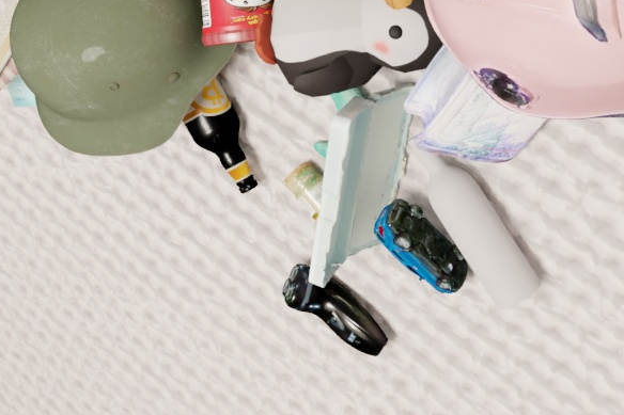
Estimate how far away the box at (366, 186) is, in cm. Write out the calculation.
Edges: (351, 102), (325, 285)
True span across the view ≈ 19.1 cm
Span in the image = √((351 - 325)² + (285 - 102)²) = 185 px
Focal length ≈ 980 px
Depth = focal length · true span / span in the image = 980 · 19.1 / 185 = 101.2 cm
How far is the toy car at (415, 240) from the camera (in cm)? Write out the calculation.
Edges: (383, 207), (461, 286)
True span across the view ≈ 11.7 cm
Span in the image = √((461 - 383)² + (286 - 207)²) = 111 px
Depth = focal length · true span / span in the image = 980 · 11.7 / 111 = 103.3 cm
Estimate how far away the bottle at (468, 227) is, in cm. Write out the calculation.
Edges: (417, 147), (518, 304)
True span across the view ≈ 19.2 cm
Span in the image = √((518 - 417)² + (304 - 147)²) = 187 px
Depth = focal length · true span / span in the image = 980 · 19.2 / 187 = 100.6 cm
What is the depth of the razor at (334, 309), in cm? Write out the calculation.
Edges: (288, 277), (387, 340)
True span across the view ≈ 13.7 cm
Span in the image = √((387 - 288)² + (340 - 277)²) = 117 px
Depth = focal length · true span / span in the image = 980 · 13.7 / 117 = 114.8 cm
